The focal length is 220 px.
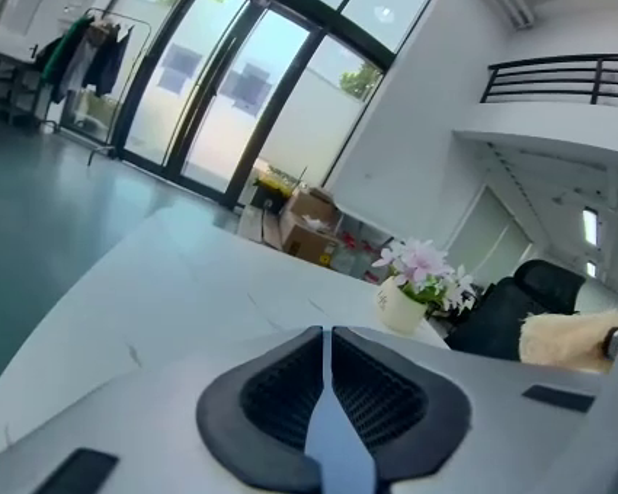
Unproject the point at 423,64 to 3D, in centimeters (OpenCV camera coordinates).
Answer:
(138.0, -219.2, 191.0)

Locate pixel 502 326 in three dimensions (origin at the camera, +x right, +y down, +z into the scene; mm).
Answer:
(806, 364, 724)

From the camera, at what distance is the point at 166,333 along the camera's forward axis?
0.208 m

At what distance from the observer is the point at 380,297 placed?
1.620 feet

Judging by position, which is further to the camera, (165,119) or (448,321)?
(448,321)

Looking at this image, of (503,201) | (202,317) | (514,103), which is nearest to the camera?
(202,317)

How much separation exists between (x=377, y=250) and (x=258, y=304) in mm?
2203

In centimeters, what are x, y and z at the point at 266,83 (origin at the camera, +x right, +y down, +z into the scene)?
(-49.8, -179.3, 202.4)

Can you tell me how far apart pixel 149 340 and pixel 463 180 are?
3659 millimetres

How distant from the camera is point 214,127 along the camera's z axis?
7.037ft

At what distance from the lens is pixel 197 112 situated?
6.628 feet

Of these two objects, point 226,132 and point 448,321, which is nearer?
point 226,132

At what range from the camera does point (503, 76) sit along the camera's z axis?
1782mm

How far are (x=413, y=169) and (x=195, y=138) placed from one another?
267.4 centimetres

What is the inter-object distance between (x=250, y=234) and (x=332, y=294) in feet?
4.424

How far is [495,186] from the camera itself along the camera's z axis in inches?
112.96

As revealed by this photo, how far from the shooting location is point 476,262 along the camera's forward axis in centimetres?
364.1

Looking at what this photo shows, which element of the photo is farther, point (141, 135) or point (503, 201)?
point (503, 201)

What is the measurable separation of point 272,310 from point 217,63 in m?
2.709

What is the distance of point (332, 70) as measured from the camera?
6.789 ft

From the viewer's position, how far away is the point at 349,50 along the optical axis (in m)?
1.982

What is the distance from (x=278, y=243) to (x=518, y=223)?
4.870 m

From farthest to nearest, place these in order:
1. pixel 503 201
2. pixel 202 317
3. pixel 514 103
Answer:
pixel 503 201, pixel 514 103, pixel 202 317
